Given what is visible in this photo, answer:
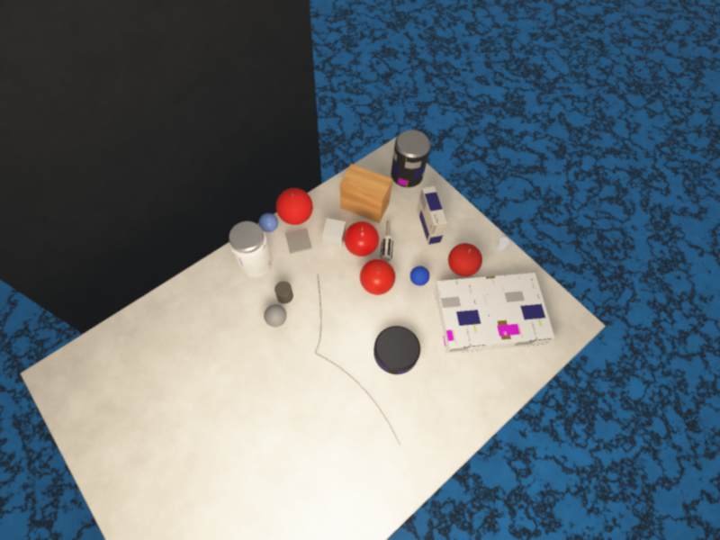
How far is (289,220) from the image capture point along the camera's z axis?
960mm

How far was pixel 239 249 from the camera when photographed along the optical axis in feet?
2.77

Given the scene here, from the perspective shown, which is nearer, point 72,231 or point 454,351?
point 454,351

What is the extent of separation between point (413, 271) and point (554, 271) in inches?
41.21

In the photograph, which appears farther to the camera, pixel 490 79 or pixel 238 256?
pixel 490 79

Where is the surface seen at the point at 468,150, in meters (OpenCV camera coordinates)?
(0.465, -0.512, 2.012)

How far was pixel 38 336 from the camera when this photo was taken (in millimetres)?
1588

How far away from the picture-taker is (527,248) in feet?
5.91

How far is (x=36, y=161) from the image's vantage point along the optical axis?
0.95m

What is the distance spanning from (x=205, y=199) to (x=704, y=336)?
5.749 ft

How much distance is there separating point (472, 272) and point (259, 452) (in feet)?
1.68

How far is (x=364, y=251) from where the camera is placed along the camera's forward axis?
0.93 m

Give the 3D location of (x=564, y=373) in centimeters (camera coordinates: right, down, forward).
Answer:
(69.2, 34.8, 158.6)

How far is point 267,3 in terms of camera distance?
1.04 meters

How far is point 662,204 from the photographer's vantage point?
1914mm

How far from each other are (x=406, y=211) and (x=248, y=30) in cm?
54.3

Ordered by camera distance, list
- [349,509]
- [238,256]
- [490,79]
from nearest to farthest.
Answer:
[349,509] < [238,256] < [490,79]
